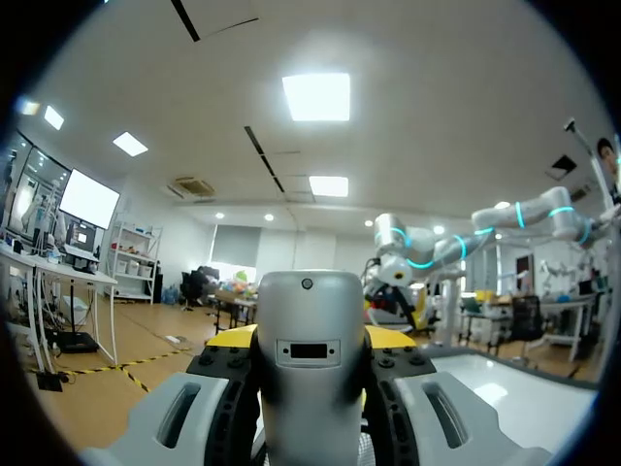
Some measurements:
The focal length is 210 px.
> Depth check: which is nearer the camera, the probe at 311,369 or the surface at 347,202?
the probe at 311,369
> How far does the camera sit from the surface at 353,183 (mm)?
roughly 3234 millimeters
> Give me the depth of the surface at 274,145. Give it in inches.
roughly 94.7 inches
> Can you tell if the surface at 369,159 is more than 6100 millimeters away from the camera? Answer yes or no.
no
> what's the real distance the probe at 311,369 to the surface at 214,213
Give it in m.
roughly 5.278 meters
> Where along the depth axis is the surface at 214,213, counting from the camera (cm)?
roughly 466.9 centimeters
